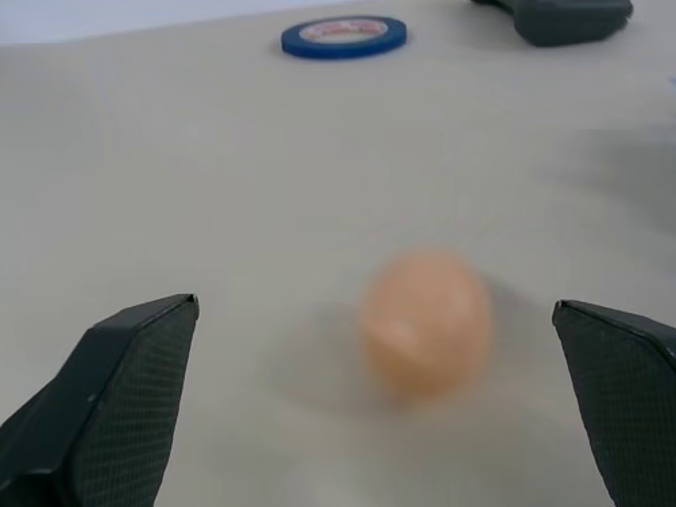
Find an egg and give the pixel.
column 425, row 322
